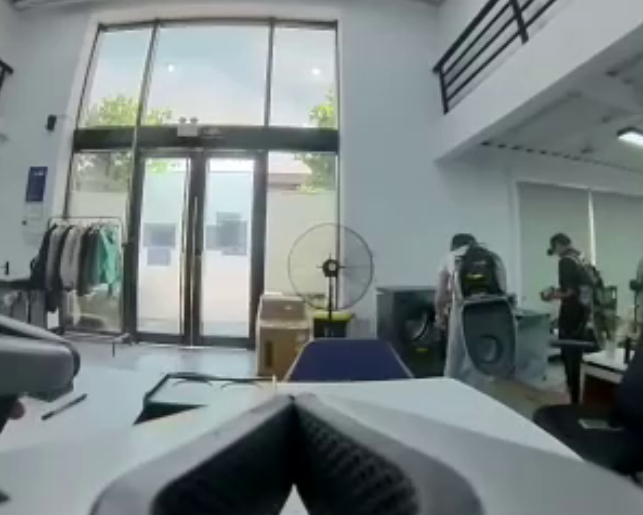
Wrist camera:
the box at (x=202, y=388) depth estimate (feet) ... 2
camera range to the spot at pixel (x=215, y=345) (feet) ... 13
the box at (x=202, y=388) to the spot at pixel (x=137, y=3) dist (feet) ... 18
